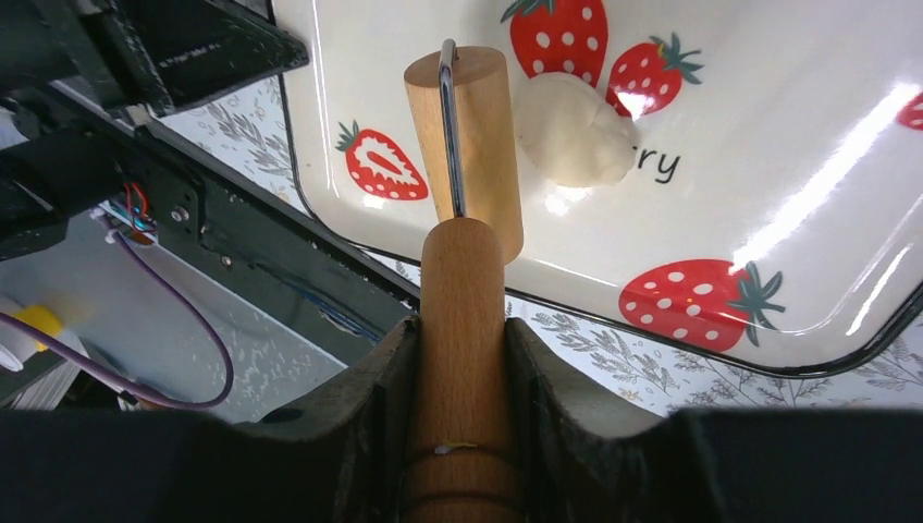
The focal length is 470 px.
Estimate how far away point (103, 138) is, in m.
0.381
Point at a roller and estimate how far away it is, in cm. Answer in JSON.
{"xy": [463, 478], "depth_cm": 10.1}
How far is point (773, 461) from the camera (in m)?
0.031
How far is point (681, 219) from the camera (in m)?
0.251
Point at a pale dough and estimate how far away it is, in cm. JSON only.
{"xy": [571, 131], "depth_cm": 24.3}
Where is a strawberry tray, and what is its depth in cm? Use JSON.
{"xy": [741, 255], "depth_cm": 25.0}
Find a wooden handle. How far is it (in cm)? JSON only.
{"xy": [479, 70], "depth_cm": 17.2}
